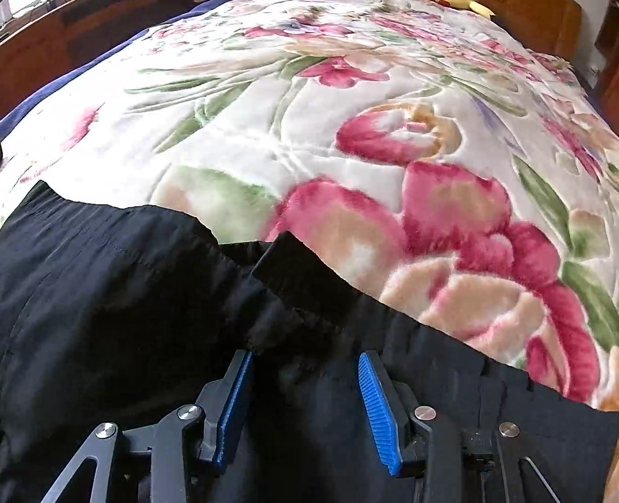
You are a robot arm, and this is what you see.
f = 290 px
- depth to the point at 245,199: 7.7in
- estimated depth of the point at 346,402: 4.4in
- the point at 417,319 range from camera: 6.4in
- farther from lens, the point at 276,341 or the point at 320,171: The point at 320,171
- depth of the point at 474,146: 9.2in
